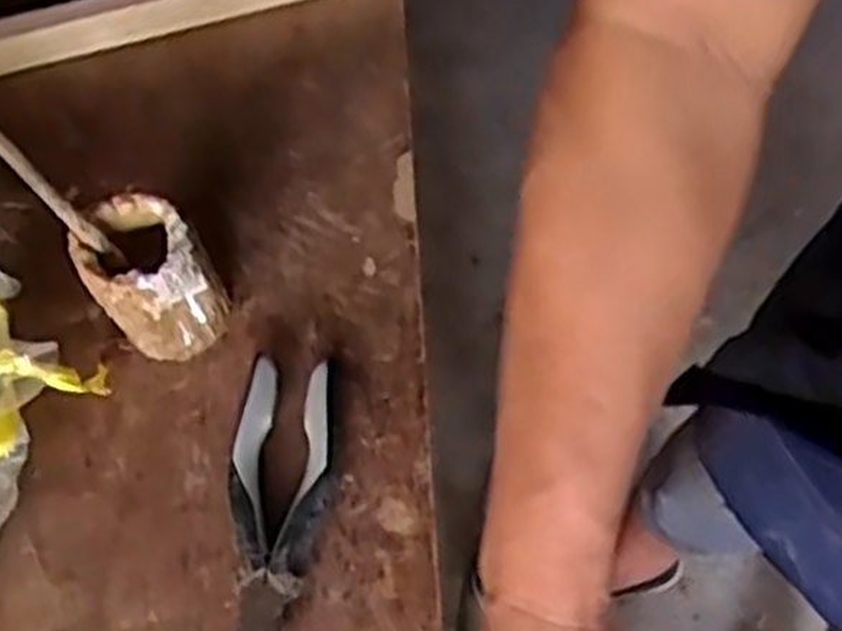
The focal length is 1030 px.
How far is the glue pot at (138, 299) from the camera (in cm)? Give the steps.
Edges: (97, 203), (208, 350)
Real span: about 10.8 cm
Apparent span = sqrt((208 - 97)^2 + (350 - 203)^2) = 184 px
Distance from the camera = focal length * real span / apparent span = 1030 * 10.8 / 184 = 60.5 cm
